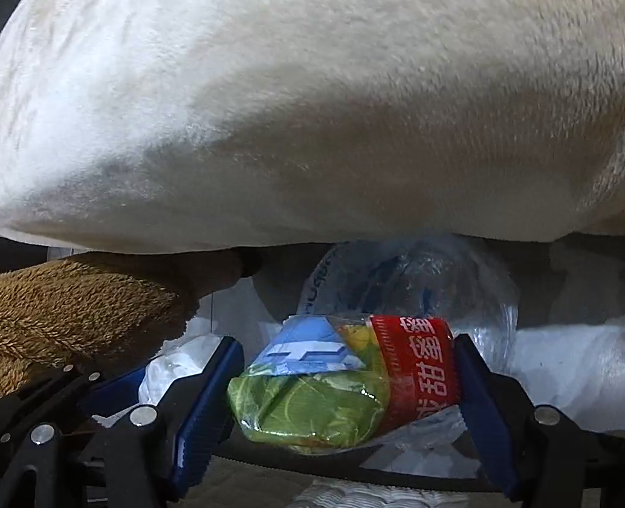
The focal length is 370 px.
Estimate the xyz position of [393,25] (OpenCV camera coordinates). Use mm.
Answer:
(19, -56, 77)

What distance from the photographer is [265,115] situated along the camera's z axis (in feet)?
0.348

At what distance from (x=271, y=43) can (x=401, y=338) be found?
94 millimetres

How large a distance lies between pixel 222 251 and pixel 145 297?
175mm

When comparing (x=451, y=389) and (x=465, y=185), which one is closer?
(x=451, y=389)

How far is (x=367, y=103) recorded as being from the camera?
9.4cm

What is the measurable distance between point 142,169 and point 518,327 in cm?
47.4

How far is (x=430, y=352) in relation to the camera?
0.104m

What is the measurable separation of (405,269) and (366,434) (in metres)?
0.434

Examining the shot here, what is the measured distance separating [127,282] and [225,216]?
0.231m

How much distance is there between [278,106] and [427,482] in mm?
562

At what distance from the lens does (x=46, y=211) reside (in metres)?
0.210

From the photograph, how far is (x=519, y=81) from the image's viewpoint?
0.074 metres

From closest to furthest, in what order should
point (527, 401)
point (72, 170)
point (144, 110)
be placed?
point (527, 401) < point (144, 110) < point (72, 170)

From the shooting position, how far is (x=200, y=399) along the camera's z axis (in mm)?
85

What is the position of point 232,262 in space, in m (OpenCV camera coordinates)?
(-0.122, 0.013, 0.555)

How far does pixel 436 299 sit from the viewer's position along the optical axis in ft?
1.585

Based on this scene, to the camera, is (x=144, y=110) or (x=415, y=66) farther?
(x=144, y=110)

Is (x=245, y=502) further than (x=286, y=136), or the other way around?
(x=245, y=502)

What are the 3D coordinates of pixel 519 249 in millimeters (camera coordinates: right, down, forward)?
(277, -6, 443)

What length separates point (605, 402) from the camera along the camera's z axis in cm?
36.1

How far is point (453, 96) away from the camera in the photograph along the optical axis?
8.4 centimetres

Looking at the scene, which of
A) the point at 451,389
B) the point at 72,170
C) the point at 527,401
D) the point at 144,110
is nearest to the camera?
the point at 527,401
